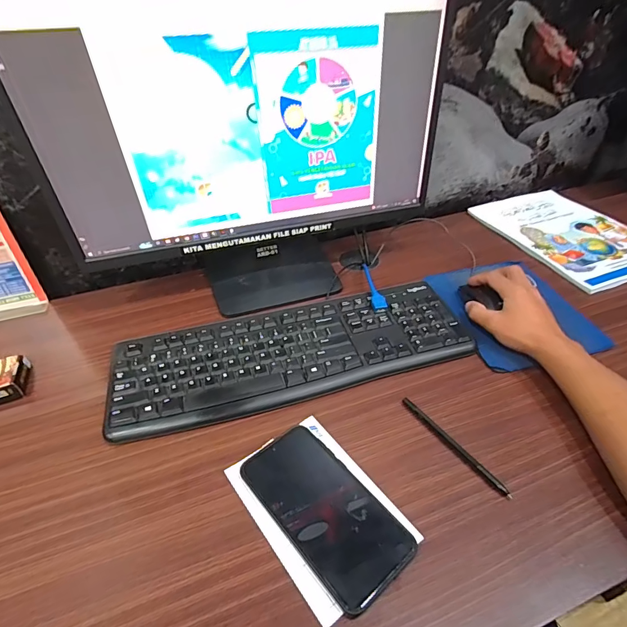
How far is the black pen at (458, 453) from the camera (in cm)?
40.4
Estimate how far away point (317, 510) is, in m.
0.35
